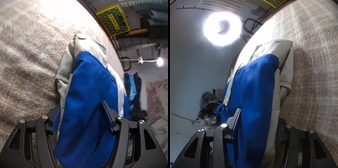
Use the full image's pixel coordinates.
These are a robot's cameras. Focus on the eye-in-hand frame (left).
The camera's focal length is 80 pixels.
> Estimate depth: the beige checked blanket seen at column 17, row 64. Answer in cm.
about 8 centimetres
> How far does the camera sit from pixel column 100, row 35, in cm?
about 30 centimetres
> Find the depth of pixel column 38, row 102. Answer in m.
about 0.10 metres
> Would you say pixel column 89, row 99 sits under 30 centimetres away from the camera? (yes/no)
yes
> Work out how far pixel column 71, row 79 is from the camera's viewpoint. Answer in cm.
about 10 centimetres
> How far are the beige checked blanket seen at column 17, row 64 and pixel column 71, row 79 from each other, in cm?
about 8 centimetres
